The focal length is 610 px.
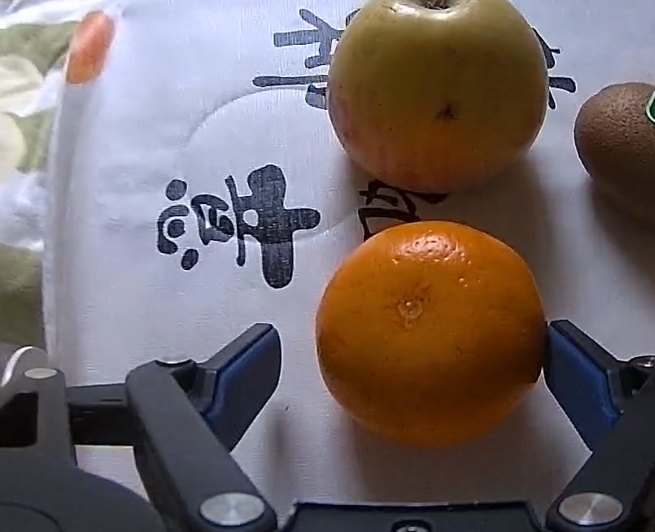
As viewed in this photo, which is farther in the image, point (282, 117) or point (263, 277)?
point (282, 117)

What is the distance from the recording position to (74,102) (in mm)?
224

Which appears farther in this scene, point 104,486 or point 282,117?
point 282,117

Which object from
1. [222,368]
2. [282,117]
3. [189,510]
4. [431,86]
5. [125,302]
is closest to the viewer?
[189,510]

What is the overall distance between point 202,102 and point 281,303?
0.093 meters

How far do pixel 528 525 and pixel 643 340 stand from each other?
138mm

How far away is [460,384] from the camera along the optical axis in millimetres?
126

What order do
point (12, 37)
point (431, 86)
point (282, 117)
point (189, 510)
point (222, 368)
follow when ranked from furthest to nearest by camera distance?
point (12, 37), point (282, 117), point (431, 86), point (222, 368), point (189, 510)

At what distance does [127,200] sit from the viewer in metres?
0.207

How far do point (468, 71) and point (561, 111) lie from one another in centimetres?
8.0

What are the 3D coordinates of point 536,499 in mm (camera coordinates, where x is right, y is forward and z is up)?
(56, 155, -67)

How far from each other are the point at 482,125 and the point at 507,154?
0.058 feet

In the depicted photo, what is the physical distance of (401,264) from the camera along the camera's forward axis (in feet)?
0.441

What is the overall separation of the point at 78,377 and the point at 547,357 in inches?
5.26

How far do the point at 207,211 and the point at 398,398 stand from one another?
10.6 cm

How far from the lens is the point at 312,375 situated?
0.579ft

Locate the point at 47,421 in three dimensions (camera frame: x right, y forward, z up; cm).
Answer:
(-4.4, 8.6, -2.5)

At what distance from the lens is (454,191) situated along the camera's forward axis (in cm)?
19.4

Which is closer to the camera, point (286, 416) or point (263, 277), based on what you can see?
point (286, 416)

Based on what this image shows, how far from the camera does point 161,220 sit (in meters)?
0.203

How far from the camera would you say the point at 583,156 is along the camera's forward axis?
0.628ft

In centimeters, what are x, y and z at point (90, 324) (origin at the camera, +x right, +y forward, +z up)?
(-7.6, 18.3, -2.0)

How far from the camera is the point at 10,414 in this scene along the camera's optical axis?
91 millimetres
